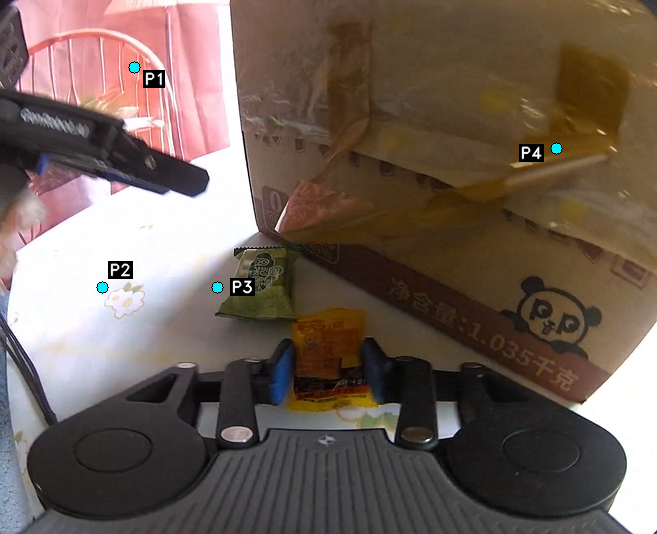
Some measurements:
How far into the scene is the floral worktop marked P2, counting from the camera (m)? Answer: 0.220
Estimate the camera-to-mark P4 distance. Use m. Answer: 0.082
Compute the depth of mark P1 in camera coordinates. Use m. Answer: 0.347
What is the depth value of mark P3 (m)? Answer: 0.218
